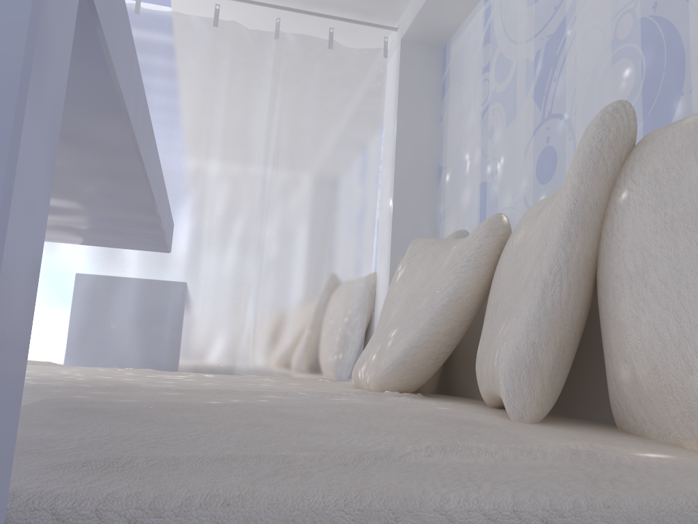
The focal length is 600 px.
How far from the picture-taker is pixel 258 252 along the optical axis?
8.04ft

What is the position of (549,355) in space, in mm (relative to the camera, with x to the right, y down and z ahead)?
(299, 139, 899)

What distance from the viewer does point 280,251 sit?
248 centimetres

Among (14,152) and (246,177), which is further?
(246,177)

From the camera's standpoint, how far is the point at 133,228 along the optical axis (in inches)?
41.5

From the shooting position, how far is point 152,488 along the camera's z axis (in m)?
0.36

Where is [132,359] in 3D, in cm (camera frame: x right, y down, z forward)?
(-81, 37, 227)

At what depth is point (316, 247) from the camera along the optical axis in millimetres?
2508

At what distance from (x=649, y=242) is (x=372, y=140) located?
191 cm

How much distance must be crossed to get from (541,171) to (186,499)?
64.2 inches

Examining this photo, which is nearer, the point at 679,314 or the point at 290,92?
the point at 679,314

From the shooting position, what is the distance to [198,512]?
34 centimetres

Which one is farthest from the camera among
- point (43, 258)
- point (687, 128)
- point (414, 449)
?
point (43, 258)

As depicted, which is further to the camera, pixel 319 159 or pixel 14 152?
pixel 319 159

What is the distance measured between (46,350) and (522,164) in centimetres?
178

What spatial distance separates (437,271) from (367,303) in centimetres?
100

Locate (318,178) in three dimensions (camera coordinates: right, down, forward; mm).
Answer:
(-128, -352, 2551)

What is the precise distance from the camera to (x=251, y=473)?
0.42 metres

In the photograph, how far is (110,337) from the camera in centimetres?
227

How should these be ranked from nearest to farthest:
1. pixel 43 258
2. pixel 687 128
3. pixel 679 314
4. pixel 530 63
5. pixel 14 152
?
pixel 14 152
pixel 679 314
pixel 687 128
pixel 530 63
pixel 43 258

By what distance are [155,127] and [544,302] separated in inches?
76.6

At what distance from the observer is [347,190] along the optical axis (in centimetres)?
259

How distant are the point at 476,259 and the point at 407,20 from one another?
1576 mm
